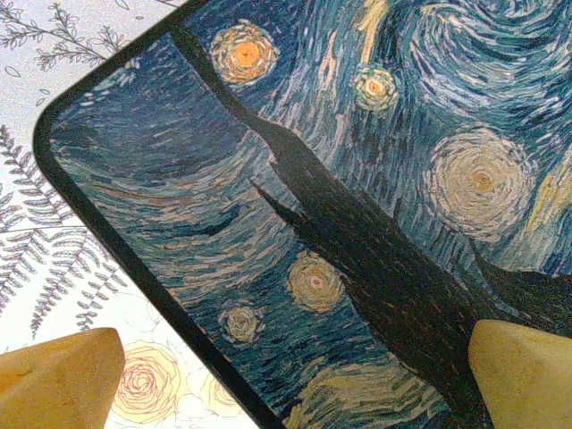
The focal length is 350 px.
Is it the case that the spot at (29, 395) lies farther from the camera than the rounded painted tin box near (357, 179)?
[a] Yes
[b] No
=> b
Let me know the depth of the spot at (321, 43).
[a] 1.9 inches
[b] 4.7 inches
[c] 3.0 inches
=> b
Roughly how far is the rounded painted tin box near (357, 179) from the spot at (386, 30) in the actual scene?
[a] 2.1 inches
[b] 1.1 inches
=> a
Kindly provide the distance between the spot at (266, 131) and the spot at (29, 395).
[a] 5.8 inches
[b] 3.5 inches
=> b
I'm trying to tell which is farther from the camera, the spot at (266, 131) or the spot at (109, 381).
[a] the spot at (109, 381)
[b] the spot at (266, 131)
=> b
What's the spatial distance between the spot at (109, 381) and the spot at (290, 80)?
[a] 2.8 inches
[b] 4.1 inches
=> b
